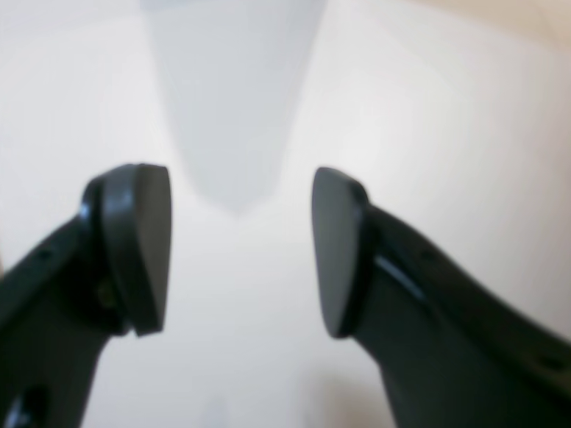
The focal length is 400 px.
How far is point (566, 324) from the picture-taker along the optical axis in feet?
1.151

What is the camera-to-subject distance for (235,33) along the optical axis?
0.291 m

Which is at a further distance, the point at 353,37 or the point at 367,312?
the point at 353,37

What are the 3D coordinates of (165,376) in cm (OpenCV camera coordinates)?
(-6.0, 8.2, 19.5)

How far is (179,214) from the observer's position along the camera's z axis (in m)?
0.226

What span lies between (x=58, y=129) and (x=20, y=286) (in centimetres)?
17.3

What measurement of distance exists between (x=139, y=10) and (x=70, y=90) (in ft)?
0.257

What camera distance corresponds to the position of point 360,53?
346 mm

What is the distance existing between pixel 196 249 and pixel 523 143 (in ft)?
1.131

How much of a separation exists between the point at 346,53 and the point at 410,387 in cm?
30.9

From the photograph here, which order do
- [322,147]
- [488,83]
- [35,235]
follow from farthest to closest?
[488,83]
[322,147]
[35,235]

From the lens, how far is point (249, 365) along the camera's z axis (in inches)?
8.53

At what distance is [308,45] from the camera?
321 mm

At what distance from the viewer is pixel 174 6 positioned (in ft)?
0.898

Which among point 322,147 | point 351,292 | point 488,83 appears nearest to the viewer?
point 351,292

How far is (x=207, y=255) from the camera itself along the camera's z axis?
8.90 inches

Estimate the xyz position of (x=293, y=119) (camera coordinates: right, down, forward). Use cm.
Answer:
(0.5, -6.6, 28.9)

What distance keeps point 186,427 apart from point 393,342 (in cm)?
15.4

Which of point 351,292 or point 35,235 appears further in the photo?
point 35,235

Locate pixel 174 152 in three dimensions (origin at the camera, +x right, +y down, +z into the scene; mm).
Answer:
(-67, -37, 237)

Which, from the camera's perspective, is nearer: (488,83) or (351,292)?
(351,292)

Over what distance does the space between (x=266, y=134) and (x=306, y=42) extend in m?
0.098

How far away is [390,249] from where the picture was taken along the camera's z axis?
0.268 ft
